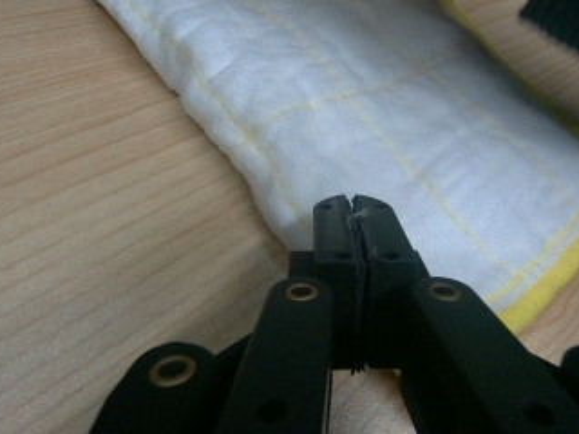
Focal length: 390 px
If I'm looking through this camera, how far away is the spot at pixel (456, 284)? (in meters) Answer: ~0.072 m.
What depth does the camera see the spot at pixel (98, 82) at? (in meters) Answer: ~0.139 m.
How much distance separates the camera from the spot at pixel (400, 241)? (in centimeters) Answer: ~8.4 cm.
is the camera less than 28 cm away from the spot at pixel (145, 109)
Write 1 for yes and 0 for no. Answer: 1
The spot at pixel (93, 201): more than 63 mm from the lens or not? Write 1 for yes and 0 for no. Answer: 1
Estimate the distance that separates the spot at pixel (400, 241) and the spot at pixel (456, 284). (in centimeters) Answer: ~1.6 cm.
